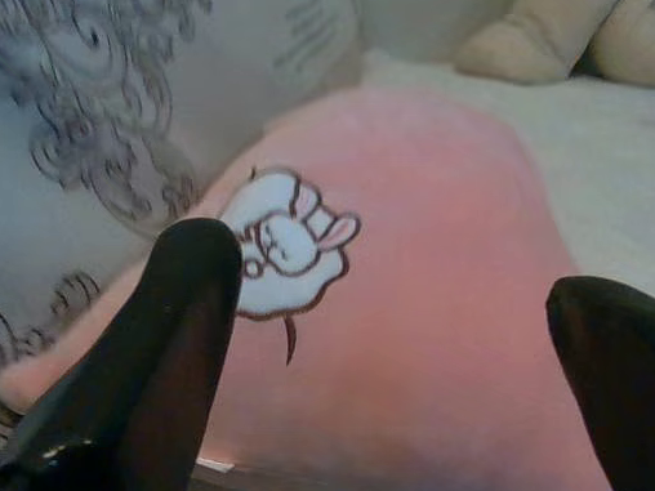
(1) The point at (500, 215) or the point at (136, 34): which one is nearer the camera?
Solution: The point at (500, 215)
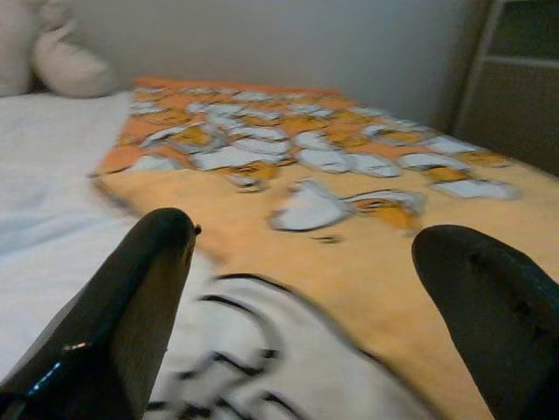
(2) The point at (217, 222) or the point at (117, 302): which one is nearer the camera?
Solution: The point at (117, 302)
